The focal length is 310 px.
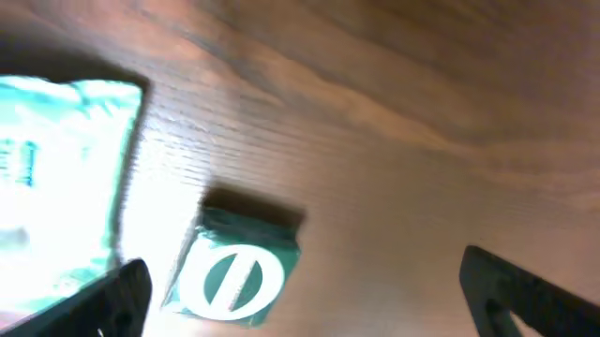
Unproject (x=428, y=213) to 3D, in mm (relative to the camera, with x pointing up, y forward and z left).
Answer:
(-34, 218, -95)

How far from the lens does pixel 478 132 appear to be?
0.198m

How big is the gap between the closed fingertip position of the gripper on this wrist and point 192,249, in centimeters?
8.4

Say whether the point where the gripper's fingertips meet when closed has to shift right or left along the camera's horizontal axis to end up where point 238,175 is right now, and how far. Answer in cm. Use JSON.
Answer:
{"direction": "left", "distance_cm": 3.3}

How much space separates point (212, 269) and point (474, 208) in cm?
19.0

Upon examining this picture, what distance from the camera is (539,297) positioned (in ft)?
0.213

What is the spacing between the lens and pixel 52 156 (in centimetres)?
12.5

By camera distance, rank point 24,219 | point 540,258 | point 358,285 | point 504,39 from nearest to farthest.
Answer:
point 24,219 < point 504,39 < point 358,285 < point 540,258

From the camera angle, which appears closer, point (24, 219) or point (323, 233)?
point (24, 219)

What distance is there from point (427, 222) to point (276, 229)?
11.3 centimetres

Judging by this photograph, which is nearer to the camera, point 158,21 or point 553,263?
point 158,21

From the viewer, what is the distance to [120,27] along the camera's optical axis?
5.26 inches

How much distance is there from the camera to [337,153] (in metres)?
0.182

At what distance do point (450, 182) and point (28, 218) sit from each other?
235 mm

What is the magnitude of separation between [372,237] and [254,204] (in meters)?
0.090

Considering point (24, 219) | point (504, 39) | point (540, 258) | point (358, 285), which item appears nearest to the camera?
point (24, 219)

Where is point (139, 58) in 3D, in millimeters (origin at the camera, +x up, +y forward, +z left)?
(51, 140, 73)

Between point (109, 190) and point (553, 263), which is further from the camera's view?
point (553, 263)

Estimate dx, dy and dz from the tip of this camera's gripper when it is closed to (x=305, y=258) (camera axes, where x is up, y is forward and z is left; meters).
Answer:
(-0.029, 0.116, -0.006)

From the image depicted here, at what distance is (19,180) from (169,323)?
0.138 metres

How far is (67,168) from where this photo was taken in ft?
0.425

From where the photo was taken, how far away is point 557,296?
0.209 ft

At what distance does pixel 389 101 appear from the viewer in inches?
6.92

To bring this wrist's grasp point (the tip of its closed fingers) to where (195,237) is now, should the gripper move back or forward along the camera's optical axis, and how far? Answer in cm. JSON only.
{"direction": "forward", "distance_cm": 6.5}

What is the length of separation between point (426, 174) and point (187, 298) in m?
0.165

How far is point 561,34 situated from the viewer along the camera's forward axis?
7.14 inches

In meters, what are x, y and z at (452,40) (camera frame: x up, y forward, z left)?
(0.071, 0.169, -0.087)
